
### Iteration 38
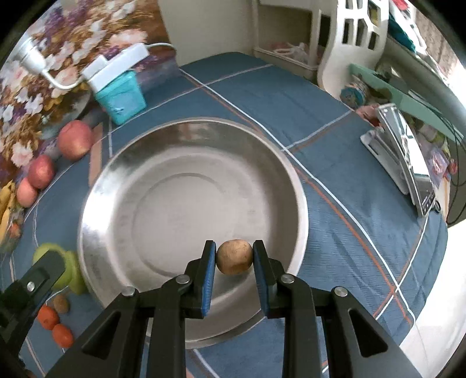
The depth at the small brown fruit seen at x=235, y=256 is 11.3 cm.
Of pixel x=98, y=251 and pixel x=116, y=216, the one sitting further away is pixel x=116, y=216.
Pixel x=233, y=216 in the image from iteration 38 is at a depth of 16.9 cm.
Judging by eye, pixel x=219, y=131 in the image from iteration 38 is 18.9 cm from the camera.

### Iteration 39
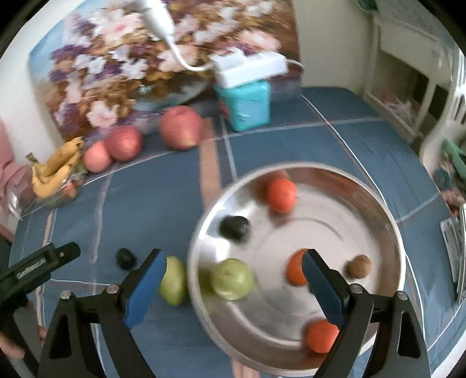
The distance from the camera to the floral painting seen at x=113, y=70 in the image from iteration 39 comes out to 24.5 cm.
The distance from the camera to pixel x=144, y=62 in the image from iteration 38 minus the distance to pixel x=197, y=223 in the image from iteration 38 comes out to 8.3 cm.
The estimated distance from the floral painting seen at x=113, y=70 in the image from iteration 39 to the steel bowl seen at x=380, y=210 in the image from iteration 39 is 48.4 cm.
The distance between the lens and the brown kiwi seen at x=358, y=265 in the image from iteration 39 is 14.2 cm.
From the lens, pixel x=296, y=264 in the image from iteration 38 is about 11.4 cm away.
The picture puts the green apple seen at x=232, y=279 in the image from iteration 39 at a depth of 13.3 cm.
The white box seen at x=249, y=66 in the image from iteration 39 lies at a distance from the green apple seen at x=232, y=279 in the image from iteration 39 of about 27.6 cm.
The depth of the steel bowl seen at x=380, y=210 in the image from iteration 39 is 16.0 cm.
